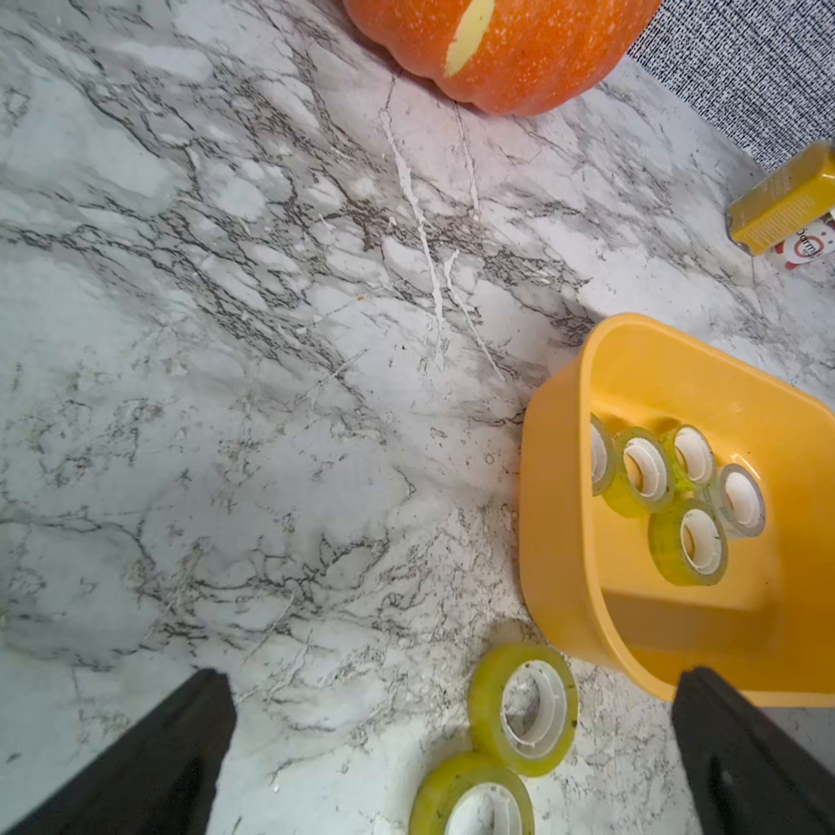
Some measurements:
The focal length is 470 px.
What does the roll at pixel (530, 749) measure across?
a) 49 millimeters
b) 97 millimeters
a) 49 millimeters
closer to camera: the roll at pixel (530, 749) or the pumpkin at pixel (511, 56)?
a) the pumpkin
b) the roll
b) the roll
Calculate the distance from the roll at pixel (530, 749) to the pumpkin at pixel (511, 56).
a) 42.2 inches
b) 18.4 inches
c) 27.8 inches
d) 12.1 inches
d) 12.1 inches
